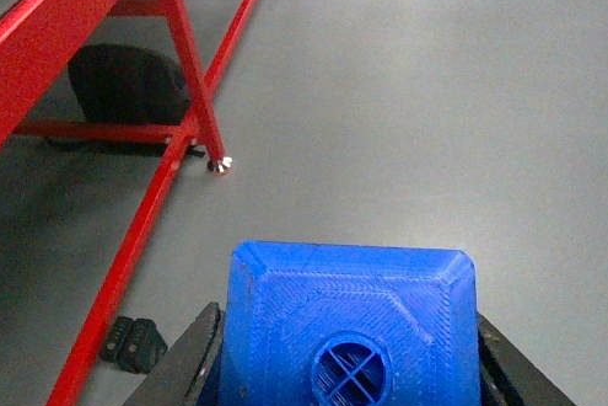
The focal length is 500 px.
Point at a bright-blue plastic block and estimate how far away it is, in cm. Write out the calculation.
Location: (348, 382)
Edges: (222, 361), (478, 361)
Size in pixels = 478 − 222 = 256 px
Physical size ≈ 4.0 cm
Depth = focal length × physical size ÷ size in pixels = 500 × 4.0 ÷ 256 = 7.8 cm
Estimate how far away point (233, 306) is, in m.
0.083
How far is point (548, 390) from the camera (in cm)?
7.4
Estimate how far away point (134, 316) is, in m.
1.274
